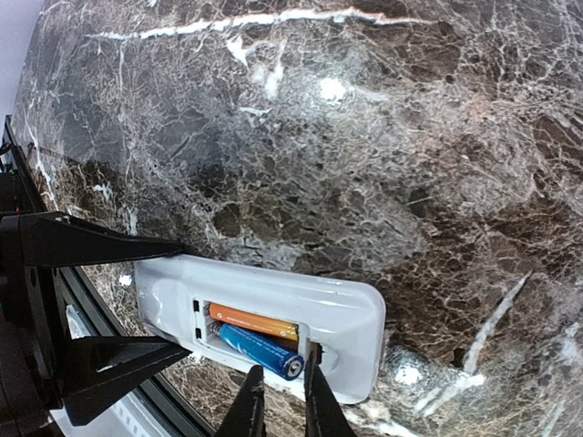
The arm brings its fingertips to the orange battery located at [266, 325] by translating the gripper 1 centimetre to the left, 0 centimetres up and 2 centimetres forward.
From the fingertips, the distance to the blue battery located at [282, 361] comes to 1 centimetre.
